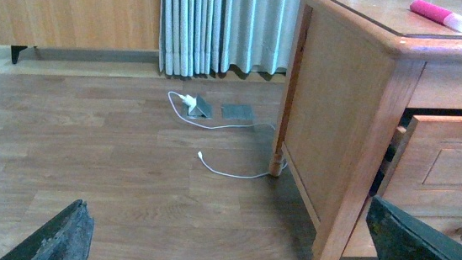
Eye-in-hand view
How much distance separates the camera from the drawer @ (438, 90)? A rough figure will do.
Roughly 0.42 m.
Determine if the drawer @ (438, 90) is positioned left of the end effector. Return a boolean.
False
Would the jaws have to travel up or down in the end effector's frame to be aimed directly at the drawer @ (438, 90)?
Down.
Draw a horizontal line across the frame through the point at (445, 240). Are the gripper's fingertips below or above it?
Above.
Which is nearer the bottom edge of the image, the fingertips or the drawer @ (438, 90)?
The fingertips.
